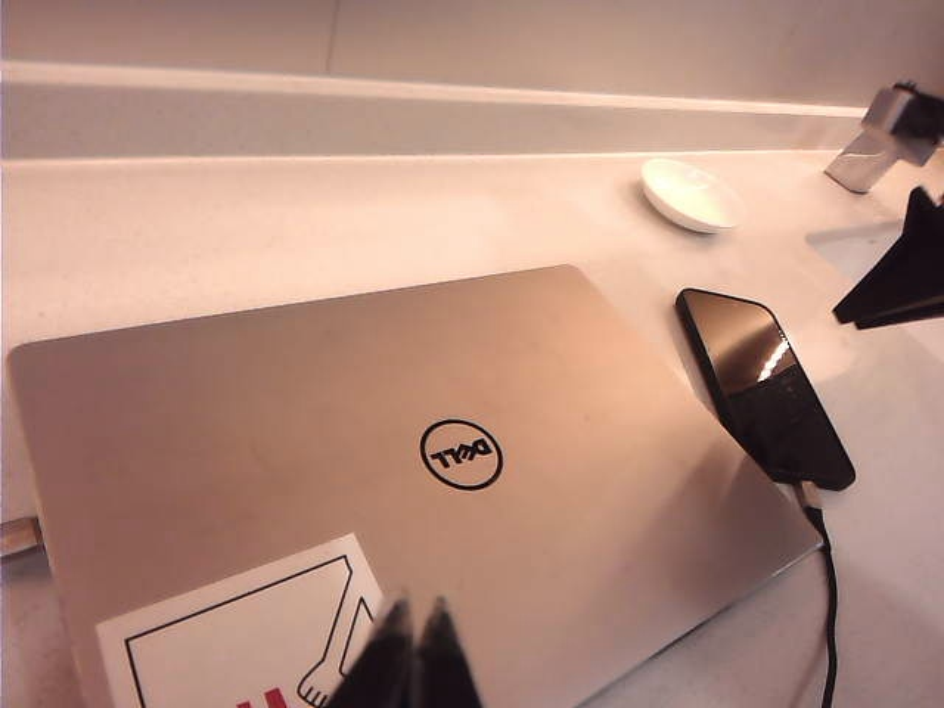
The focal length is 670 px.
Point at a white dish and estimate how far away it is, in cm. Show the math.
Pixel: (689, 193)
Endpoints: (641, 173), (733, 219)
Apparent span = √((733 - 641)² + (219 - 173)²) = 103 px
Physical span ≈ 9.4 cm
Distance from the camera = focal length · physical span / apparent span = 670 · 9.4 / 103 = 61.1 cm
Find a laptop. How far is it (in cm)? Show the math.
Pixel: (444, 444)
Endpoints: (50, 560), (749, 459)
Apparent span = √((749 - 50)² + (560 - 459)²) = 706 px
Physical span ≈ 32.4 cm
Distance from the camera = focal length · physical span / apparent span = 670 · 32.4 / 706 = 30.7 cm
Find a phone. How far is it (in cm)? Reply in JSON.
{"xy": [766, 387], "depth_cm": 44.1}
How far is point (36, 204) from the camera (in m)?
0.364
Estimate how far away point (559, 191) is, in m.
0.567
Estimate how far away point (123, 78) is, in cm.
38.6
